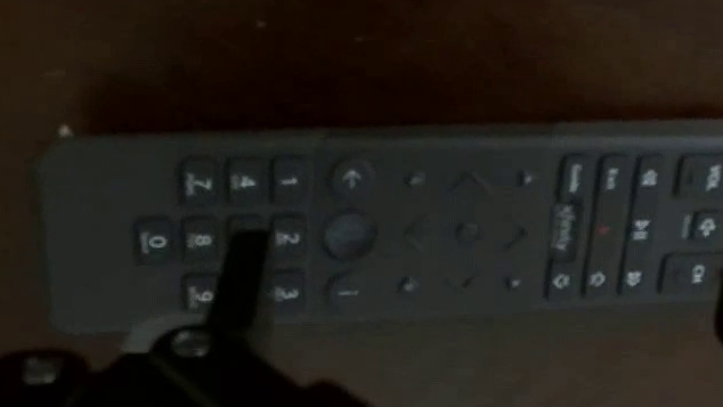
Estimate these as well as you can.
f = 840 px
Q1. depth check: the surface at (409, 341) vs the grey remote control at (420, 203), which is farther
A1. The surface at (409, 341), I'd say.

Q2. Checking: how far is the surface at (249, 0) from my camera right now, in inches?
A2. I'd say 7.3 inches.

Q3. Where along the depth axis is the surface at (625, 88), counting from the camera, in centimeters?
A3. Roughly 20.2 centimeters.

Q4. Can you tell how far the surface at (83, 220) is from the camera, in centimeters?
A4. It's roughly 17.1 centimeters from the lens.

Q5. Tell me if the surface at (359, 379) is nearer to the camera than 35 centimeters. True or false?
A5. True.

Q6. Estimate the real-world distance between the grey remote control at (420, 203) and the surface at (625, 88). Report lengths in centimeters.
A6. Estimated: 6.1 centimeters.

